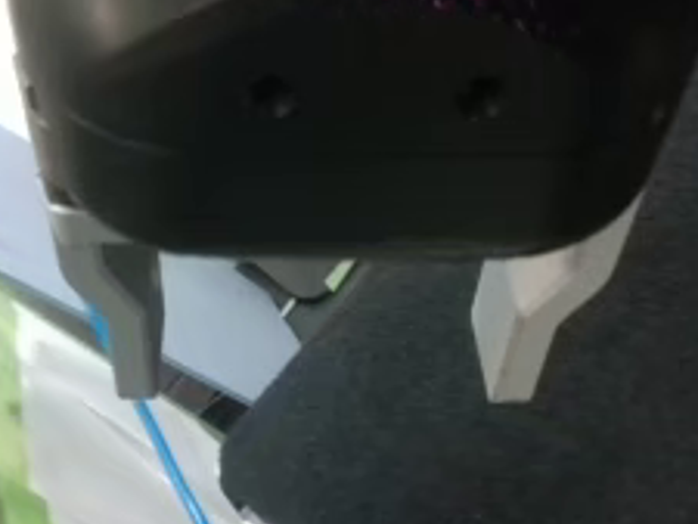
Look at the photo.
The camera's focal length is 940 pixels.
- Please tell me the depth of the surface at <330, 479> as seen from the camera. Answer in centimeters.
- 83.5 cm or so.
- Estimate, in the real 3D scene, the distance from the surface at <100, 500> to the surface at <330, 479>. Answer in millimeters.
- My estimate is 326 mm.
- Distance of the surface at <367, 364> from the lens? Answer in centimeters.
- It's 87.8 cm away.
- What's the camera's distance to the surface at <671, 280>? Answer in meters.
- That's 0.773 m.
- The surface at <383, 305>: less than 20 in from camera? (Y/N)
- N
